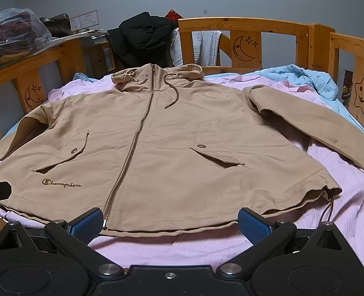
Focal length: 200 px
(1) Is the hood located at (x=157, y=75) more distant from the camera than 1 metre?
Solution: no
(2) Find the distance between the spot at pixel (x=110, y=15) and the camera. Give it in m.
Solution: Estimated at 2.130 metres.
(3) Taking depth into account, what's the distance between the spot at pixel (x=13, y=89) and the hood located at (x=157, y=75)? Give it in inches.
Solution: approx 21.1 inches
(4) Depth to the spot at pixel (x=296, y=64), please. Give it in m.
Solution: Approximately 0.696 metres.
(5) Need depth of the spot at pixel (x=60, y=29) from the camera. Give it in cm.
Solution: About 70.9 centimetres from the camera.
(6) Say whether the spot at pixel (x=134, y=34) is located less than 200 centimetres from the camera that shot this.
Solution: yes
